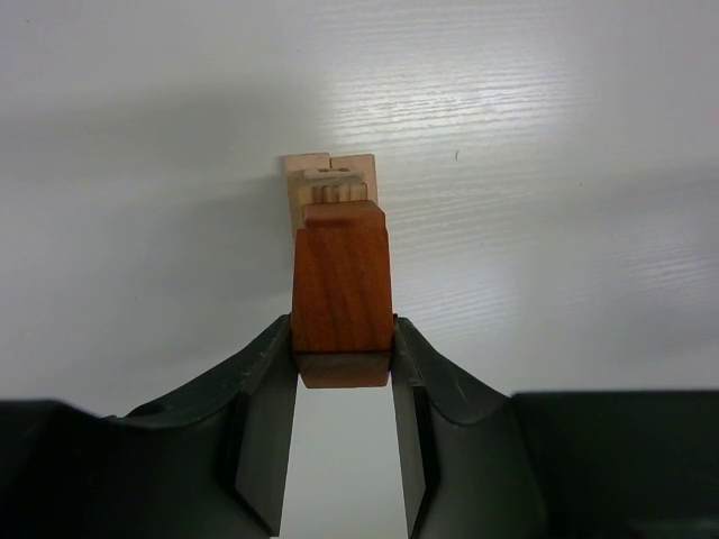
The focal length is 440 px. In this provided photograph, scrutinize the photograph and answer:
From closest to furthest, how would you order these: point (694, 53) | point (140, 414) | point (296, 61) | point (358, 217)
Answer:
point (140, 414)
point (358, 217)
point (296, 61)
point (694, 53)

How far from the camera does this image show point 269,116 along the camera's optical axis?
243 millimetres

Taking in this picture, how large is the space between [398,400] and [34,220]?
240 millimetres

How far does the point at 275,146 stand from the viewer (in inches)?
9.75

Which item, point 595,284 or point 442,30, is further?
point 595,284

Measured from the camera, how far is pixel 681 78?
0.858ft

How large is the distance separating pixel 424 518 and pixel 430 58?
233mm

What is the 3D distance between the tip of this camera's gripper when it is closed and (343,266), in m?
0.024

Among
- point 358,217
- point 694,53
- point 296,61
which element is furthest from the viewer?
point 694,53

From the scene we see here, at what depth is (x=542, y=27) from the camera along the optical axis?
0.244 meters

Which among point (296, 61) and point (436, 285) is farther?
point (436, 285)

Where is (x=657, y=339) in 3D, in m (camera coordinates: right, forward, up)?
(0.214, 0.317, -0.051)

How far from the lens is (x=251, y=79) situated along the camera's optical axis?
0.774 ft

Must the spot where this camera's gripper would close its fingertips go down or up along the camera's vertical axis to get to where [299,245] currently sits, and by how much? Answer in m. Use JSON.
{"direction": "up", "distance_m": 0.026}

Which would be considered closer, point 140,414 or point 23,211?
point 140,414

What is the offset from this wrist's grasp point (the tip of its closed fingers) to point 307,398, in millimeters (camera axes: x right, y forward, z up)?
(-32, 149, -68)

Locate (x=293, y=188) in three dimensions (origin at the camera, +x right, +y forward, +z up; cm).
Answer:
(-3.9, 24.3, 4.5)

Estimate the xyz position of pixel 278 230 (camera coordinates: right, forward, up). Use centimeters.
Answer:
(-5.1, 26.2, 2.3)

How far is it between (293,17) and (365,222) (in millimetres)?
149

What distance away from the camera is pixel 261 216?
25.8 centimetres

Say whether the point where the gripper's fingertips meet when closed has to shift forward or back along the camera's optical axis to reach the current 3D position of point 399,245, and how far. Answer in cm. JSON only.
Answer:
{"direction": "forward", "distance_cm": 12.4}

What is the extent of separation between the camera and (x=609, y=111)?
0.263 metres

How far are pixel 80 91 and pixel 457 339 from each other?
264mm

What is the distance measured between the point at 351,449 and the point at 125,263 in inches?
7.71

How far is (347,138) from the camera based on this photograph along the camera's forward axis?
0.251m

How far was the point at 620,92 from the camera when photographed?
26.0 centimetres

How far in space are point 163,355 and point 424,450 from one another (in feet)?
0.820
